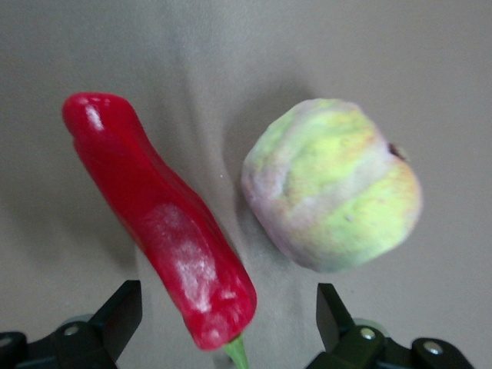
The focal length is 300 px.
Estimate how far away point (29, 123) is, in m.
0.145
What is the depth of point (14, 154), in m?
0.146
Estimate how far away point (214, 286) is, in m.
0.128
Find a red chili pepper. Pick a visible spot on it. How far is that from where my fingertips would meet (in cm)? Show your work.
Where the fingertips would meet: at (229, 300), depth: about 16.4 cm
Red chili pepper: at (164, 215), depth: about 12.0 cm
Forward = object depth - fingertip depth = 12.0 - 16.4 = -4.4 cm
Right of the fingertips: about -2.3 cm
Down from the fingertips: about -5.1 cm
Distance = sqrt(forward^2 + right^2 + down^2) = sqrt((-4.4)^2 + (-2.3)^2 + (-5.1)^2) = 7.1 cm
